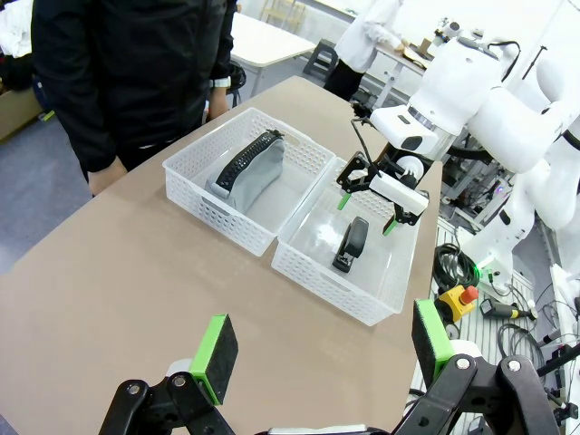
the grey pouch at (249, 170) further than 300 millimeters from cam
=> yes
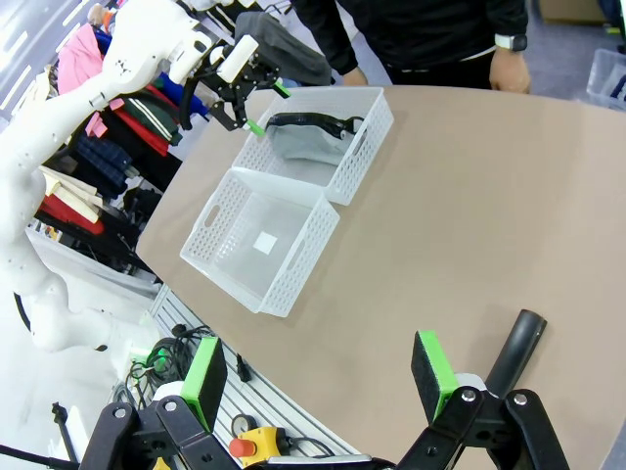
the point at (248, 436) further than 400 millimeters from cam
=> yes
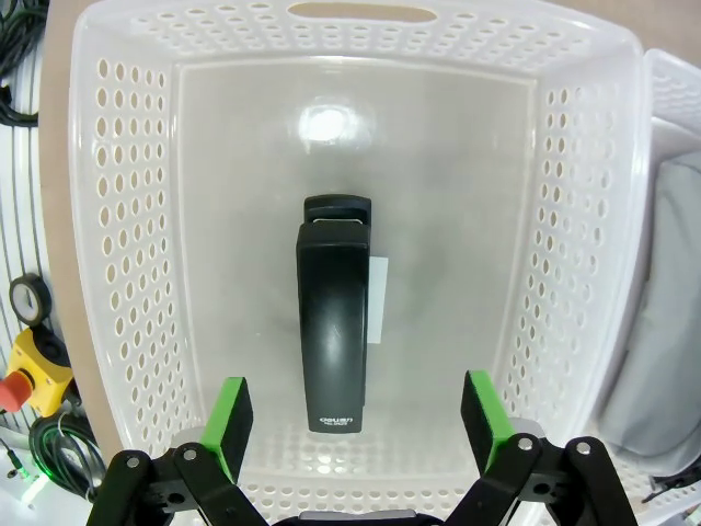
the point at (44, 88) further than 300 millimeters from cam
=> no
